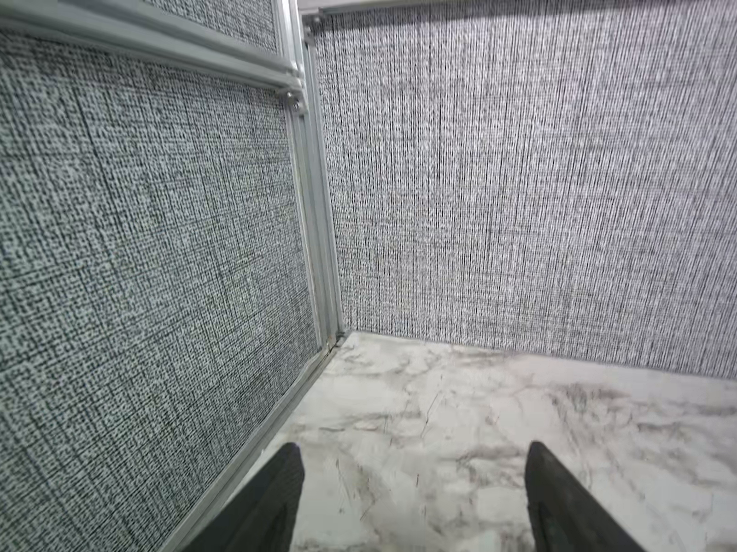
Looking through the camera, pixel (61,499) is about 0.265 m away.
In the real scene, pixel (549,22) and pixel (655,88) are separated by 0.151 m, point to point.
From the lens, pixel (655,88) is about 0.342 m away.
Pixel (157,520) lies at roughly 0.334 m from the camera.
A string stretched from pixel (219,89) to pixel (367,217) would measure 0.253 m.
